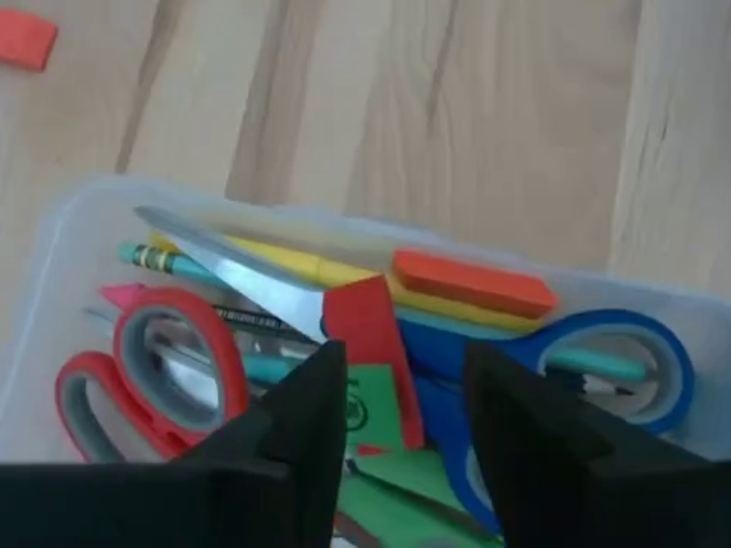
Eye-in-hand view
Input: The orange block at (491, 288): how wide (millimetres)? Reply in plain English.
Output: The physical width of the orange block at (491, 288) comes out to 11 mm.
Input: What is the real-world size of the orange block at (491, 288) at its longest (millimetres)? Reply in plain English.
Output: In the real world, the longest dimension of the orange block at (491, 288) is about 47 mm.
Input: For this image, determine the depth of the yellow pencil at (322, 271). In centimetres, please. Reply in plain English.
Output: Seen from the camera, the yellow pencil at (322, 271) lies at a depth of 15.7 cm.
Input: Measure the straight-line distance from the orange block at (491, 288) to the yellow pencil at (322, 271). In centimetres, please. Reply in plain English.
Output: From the orange block at (491, 288) to the yellow pencil at (322, 271) it is 5.2 cm.
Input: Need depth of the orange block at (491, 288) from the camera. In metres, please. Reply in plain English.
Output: Along the camera's viewing axis, the orange block at (491, 288) is 0.139 m out.
